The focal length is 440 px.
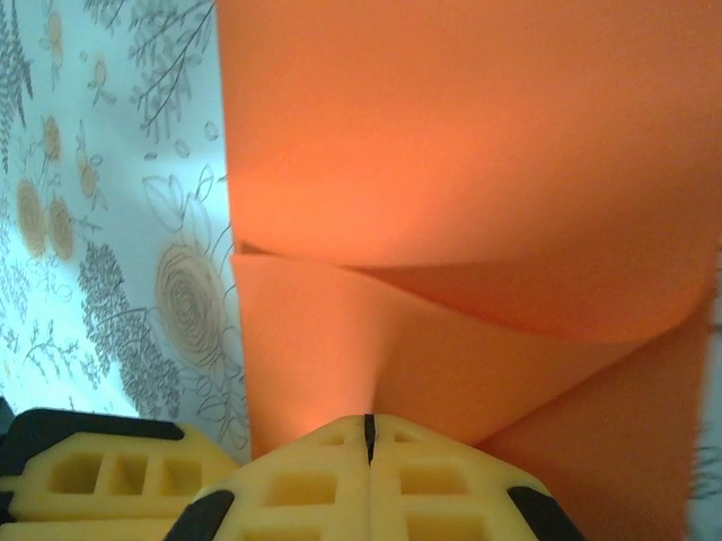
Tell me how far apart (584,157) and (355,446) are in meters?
0.059

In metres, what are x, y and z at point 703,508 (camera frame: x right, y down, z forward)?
(0.047, 0.033, 0.061)

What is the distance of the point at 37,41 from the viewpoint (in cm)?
18.3

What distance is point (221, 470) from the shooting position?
117 mm

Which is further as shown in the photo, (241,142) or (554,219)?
(241,142)

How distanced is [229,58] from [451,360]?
90 mm

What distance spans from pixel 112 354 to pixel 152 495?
0.317 ft

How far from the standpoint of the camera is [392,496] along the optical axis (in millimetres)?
61

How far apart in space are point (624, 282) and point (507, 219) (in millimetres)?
19

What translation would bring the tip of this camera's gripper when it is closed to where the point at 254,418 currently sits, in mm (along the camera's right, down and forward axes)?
(-32, 6, 30)

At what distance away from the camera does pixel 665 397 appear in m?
0.061

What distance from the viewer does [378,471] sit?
6.7 cm

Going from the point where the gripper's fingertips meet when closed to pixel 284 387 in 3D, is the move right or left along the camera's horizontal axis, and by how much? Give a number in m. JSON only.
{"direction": "left", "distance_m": 0.021}

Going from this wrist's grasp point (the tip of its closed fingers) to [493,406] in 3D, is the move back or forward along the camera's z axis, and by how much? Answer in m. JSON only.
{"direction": "back", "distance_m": 0.017}

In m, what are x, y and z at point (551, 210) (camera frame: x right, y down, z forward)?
(0.029, -0.009, 0.067)

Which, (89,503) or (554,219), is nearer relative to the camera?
(554,219)

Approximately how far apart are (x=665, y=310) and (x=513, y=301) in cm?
2.1

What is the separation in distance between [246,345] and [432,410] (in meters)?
0.058

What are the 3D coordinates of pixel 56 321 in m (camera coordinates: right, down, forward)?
(-0.155, 0.026, 0.220)

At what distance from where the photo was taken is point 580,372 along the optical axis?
0.066 m

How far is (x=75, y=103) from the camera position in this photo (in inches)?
6.65

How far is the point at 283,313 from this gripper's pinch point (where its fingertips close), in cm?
3.6

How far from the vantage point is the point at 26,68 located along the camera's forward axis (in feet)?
0.640

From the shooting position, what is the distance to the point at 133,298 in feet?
0.530

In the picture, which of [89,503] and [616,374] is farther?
[89,503]
